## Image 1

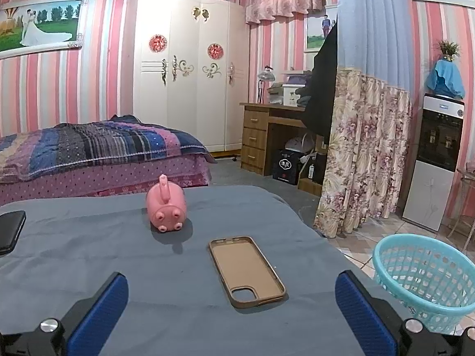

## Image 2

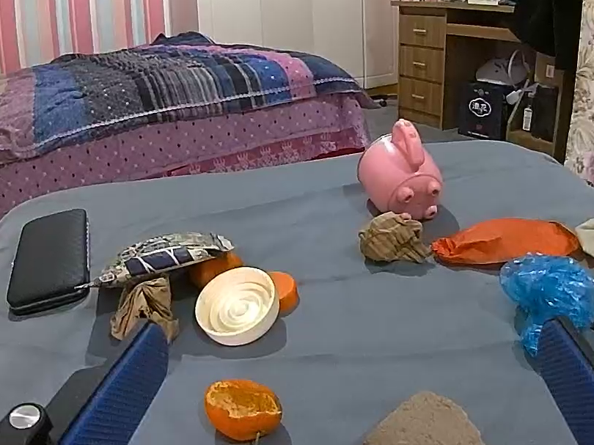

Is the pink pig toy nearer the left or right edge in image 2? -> Right.
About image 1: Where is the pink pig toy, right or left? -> Left.
